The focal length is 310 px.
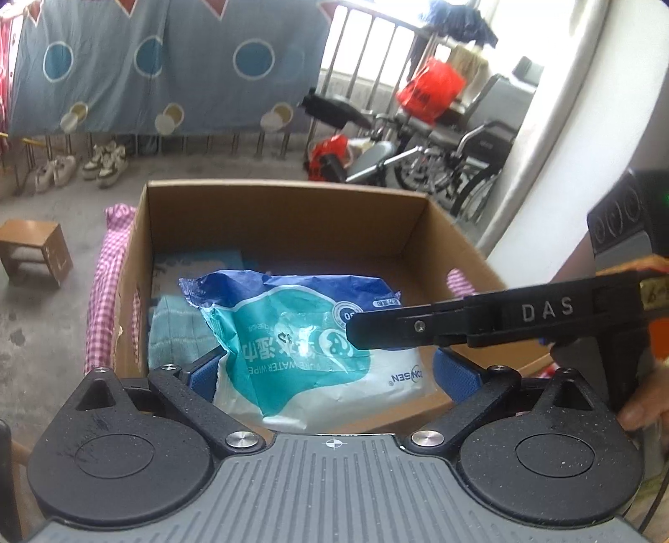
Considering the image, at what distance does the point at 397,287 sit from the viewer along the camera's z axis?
16.15 inches

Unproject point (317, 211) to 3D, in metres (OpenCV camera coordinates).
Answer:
(-0.022, -0.073, 0.356)

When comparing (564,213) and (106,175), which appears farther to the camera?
(106,175)

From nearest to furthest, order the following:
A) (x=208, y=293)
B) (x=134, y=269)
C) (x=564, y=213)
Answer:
(x=208, y=293)
(x=134, y=269)
(x=564, y=213)

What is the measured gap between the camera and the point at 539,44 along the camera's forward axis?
103.8cm

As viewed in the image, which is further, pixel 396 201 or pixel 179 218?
pixel 396 201

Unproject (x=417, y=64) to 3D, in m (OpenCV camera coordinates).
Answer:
(0.452, -1.167, 1.418)

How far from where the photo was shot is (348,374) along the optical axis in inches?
5.45

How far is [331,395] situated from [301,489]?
0.285 ft

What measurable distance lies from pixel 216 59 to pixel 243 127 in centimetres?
39.3

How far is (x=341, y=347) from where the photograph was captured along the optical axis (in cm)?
14.5

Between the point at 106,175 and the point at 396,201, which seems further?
the point at 106,175

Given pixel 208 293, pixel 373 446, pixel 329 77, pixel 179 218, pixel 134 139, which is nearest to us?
pixel 373 446

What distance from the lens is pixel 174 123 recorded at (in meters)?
1.260

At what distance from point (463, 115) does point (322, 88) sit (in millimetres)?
751

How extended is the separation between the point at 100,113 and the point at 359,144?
4.283 ft

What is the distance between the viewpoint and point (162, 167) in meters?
1.298

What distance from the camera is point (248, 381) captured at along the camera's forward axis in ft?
0.414

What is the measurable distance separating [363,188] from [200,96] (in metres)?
1.321

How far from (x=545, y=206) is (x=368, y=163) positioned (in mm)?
641

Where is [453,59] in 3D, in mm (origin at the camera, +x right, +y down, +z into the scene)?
(691, -1273, 1439)

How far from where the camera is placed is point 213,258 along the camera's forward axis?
1.069 feet

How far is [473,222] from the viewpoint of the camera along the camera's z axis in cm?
119.8
